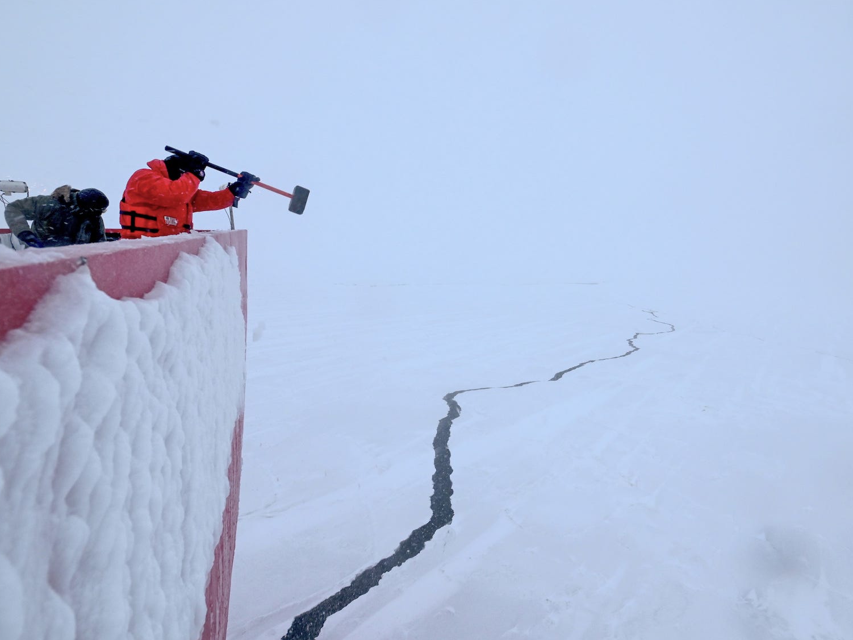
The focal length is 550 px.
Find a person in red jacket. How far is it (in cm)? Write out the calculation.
Location: (172, 196)
Edge pixels: (118, 213), (254, 177)
Apparent size = sqrt((254 - 118)^2 + (213 - 177)^2) = 141 px
Physical size: about 73.1 cm
Distance = focal length * physical size / apparent size = 550 * 73.1 / 141 = 285.1 cm
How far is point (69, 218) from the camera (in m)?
2.62
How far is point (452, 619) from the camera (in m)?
1.77
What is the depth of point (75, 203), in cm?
262.7
